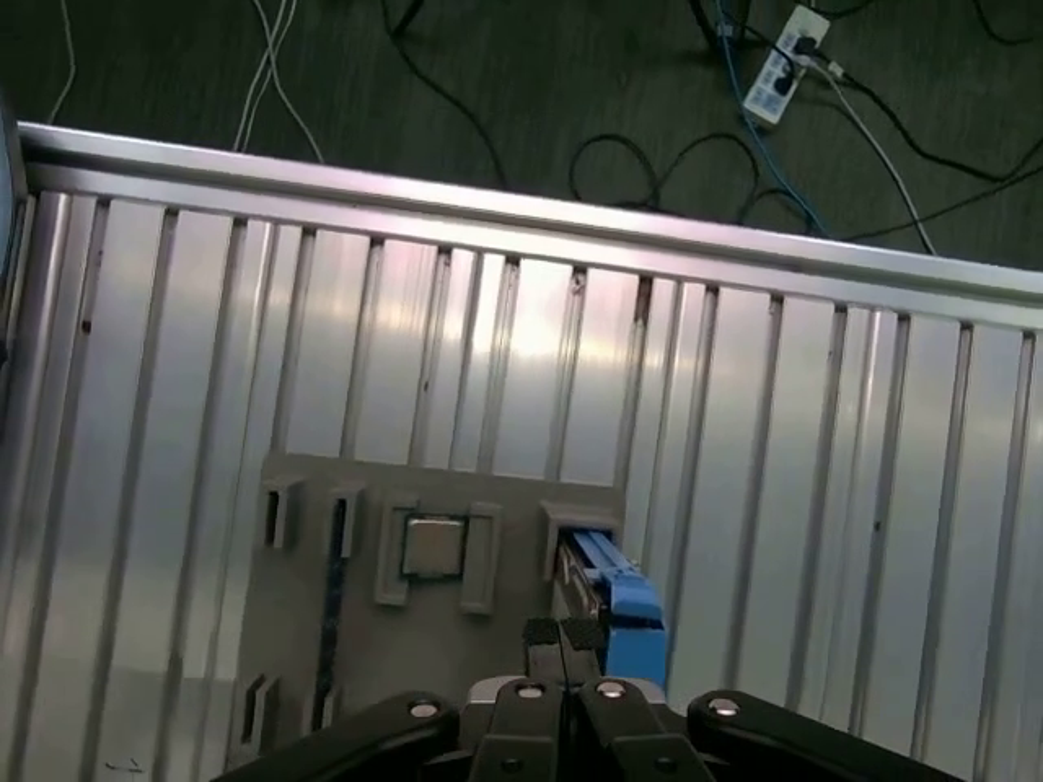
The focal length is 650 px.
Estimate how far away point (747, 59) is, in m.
1.238
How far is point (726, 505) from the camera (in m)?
0.382
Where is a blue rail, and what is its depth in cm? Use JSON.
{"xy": [618, 592], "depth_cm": 21.9}
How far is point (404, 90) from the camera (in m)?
1.220
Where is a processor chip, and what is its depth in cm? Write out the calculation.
Pixel: (432, 546)
Endpoints: (430, 579), (436, 518)
Size in pixels = √((436 − 430)² + (579 − 518)²) = 61 px
Actual size ≈ 3.4 cm
Depth = focal length × actual size / size in pixels = 650 × 3.4 / 61 = 36.2 cm
